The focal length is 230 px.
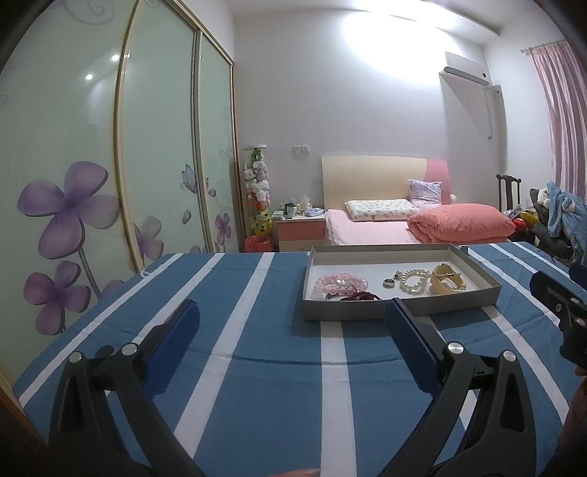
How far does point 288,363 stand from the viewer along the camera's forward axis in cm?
22.2

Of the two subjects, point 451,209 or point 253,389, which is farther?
point 451,209

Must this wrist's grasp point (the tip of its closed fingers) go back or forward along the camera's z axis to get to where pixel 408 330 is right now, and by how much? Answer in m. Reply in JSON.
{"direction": "back", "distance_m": 0.050}

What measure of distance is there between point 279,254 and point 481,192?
9.743ft

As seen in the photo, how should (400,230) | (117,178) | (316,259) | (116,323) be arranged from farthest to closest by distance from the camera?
(400,230) > (117,178) > (316,259) > (116,323)

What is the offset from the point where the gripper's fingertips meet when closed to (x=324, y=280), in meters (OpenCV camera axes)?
(0.055, 0.036, 0.249)

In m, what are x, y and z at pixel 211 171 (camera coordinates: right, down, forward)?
(-0.649, -0.538, 1.651)

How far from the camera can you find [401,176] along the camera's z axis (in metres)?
2.105

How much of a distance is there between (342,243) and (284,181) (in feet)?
3.766

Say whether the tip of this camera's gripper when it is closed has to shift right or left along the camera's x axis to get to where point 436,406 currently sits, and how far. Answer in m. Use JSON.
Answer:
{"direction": "right", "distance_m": 0.038}

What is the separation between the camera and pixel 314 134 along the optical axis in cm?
213.9

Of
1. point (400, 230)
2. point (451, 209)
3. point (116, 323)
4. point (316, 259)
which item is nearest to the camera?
point (116, 323)

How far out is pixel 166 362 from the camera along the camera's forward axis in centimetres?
6.7

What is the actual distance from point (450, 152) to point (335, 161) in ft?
4.729

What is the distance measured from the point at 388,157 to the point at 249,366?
92.99 inches

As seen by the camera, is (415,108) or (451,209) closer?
(451,209)

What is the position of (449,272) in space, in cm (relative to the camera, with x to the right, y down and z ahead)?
(27.3, 5.8, 32.2)

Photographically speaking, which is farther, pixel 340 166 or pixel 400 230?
pixel 340 166

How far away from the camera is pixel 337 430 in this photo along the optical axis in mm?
138

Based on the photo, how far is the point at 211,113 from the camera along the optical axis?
158.1 centimetres

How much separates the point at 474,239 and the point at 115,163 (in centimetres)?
187.2

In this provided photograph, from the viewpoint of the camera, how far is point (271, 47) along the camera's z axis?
184.9 centimetres

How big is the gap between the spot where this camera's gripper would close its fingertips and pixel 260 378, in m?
0.135

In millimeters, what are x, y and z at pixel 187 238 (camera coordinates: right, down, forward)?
(-679, -8, 1338)

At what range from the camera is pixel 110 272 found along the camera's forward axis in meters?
0.653

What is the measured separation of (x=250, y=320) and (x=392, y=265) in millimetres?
303

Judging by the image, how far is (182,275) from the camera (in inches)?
17.57
